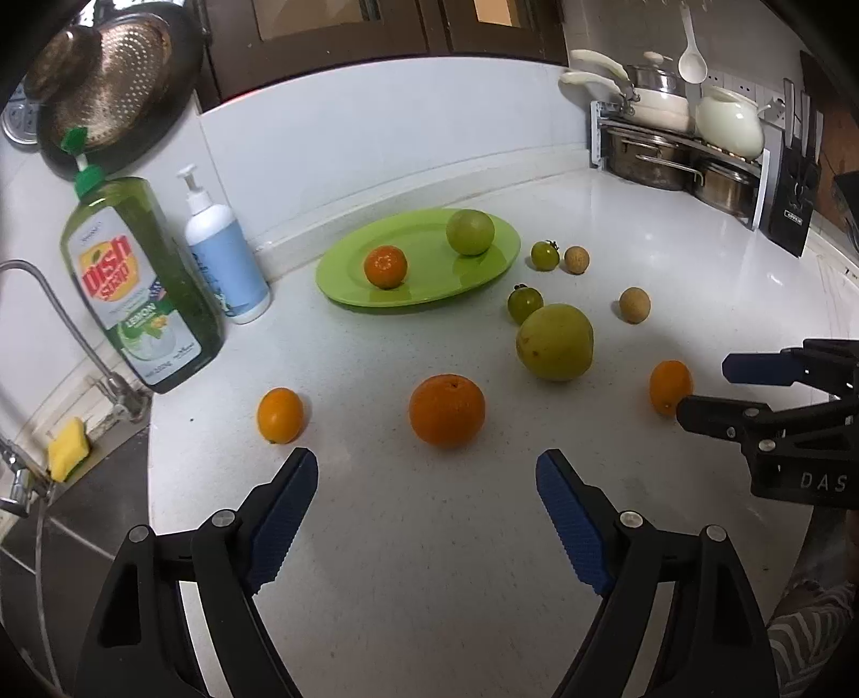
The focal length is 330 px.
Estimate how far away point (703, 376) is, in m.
0.183
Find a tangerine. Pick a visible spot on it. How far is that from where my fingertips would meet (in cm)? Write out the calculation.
Where the fingertips would meet: at (424, 451), depth ~ 13.1 cm
Tangerine: at (385, 266), depth ~ 29.1 cm
Ahead = object depth - fingertip depth = 29.1 - 13.1 = 16.0 cm
Right of the fingertips ~ -3.6 cm
Down from the fingertips ~ -12.5 cm
Distance = sqrt(ahead**2 + right**2 + down**2) = sqrt(16.0**2 + (-3.6)**2 + (-12.5)**2) = 20.6 cm
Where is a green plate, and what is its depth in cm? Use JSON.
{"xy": [483, 269], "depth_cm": 29.9}
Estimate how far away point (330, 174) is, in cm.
37.1
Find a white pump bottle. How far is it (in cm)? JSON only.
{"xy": [226, 253], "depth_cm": 27.4}
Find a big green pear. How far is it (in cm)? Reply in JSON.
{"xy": [554, 341], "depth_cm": 18.0}
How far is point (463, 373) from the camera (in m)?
0.229
